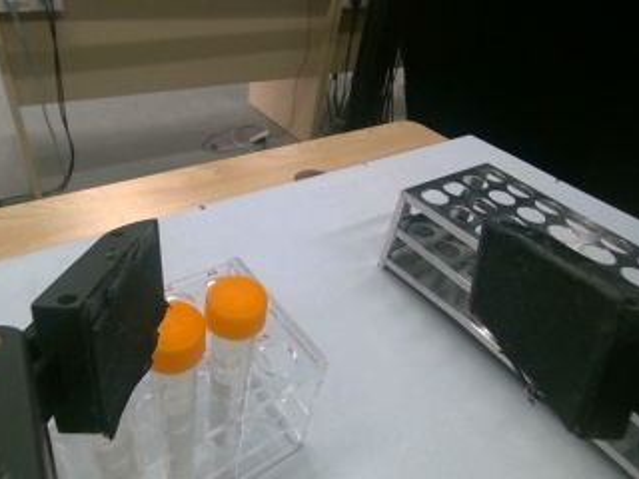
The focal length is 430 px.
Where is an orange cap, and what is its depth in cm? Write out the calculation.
Pixel: (236, 296)
Edges: (236, 276), (236, 340)
Apparent size = 340 - 276 = 64 px
Real size ~ 2.2 cm
Distance from the camera = focal length * real size / apparent size = 430 * 2.2 / 64 = 14.8 cm
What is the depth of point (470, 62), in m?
1.22
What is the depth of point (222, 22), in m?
1.45
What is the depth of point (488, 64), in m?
1.18
